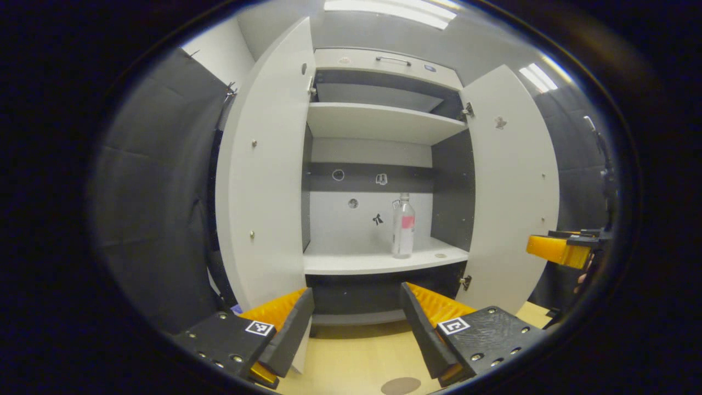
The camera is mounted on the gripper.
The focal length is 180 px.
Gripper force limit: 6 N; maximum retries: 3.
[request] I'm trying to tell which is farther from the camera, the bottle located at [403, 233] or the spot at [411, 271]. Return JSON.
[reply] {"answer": "spot at [411, 271]"}
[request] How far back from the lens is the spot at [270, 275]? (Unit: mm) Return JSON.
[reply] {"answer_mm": 187}
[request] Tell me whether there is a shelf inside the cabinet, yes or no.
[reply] Yes, there is a shelf inside the cabinet.
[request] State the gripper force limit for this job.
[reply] 6 N
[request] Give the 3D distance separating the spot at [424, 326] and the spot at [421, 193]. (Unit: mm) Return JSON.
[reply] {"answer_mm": 661}
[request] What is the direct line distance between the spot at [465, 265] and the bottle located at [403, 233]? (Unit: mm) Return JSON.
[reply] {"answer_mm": 251}
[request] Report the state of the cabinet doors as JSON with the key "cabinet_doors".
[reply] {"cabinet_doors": "open"}
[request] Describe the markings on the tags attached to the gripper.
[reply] The tags are white squares with black geometric marker patterns.
